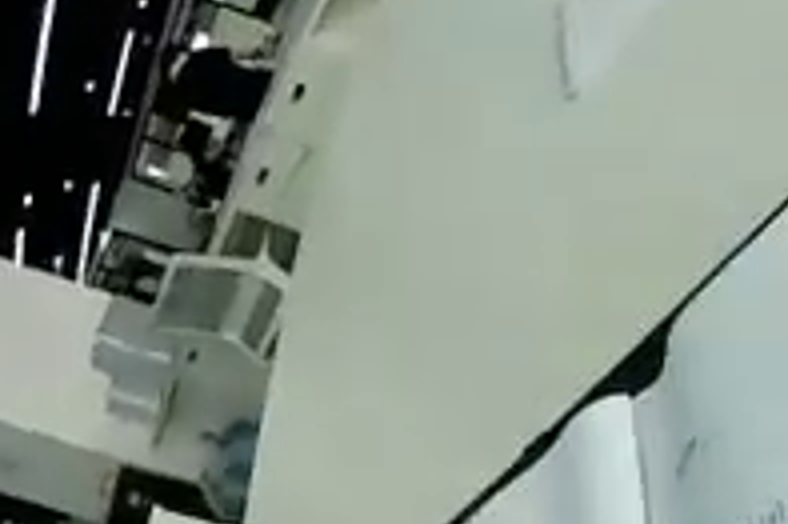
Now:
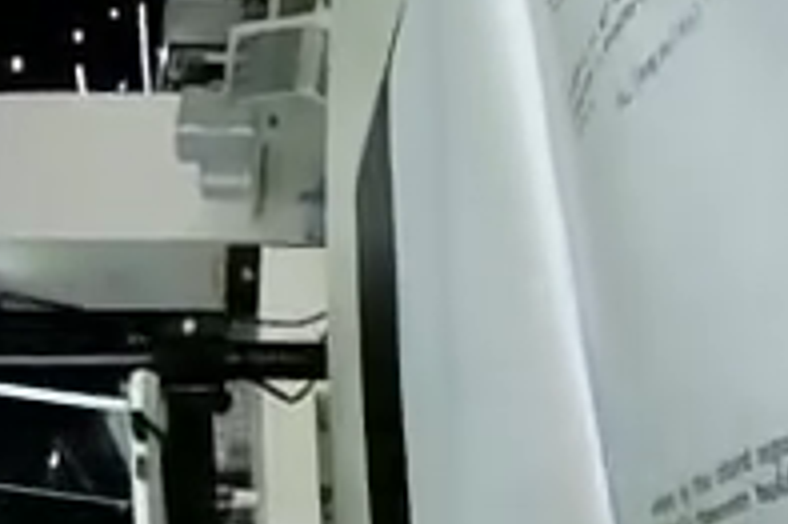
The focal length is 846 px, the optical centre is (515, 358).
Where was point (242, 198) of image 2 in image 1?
[144, 421]
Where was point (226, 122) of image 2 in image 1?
[146, 343]
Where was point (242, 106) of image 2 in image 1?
[164, 333]
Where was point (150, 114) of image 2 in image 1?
[75, 308]
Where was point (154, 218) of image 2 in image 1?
[55, 415]
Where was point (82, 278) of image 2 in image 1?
out of view
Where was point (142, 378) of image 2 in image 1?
out of view
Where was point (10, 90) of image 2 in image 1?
out of view
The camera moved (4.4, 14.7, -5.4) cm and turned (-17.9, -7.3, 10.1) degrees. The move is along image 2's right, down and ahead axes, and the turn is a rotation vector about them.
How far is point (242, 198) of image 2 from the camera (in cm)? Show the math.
Same point in image 1: (144, 421)
Lens distortion: too large to triangulate
Depth ≈ 407.1 cm
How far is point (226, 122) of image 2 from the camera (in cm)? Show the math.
Same point in image 1: (146, 343)
Lens distortion: too large to triangulate
Depth ≈ 348.3 cm
